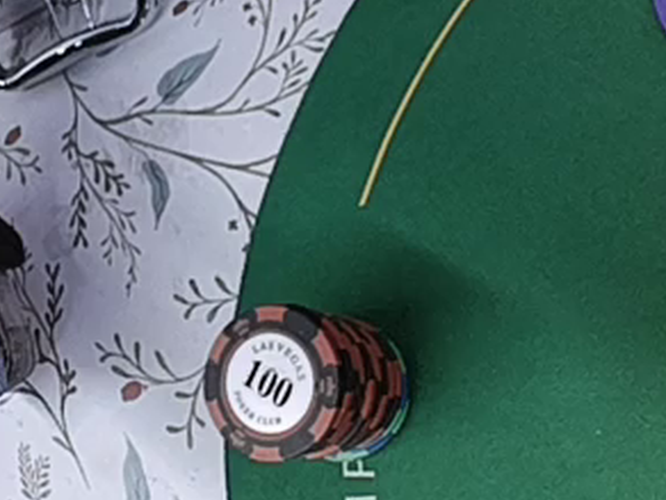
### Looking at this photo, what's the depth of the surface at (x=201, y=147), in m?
0.277 m

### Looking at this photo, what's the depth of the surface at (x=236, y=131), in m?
0.271 m

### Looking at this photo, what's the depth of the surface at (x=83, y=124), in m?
0.306 m

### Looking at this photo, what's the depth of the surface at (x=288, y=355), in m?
0.194 m

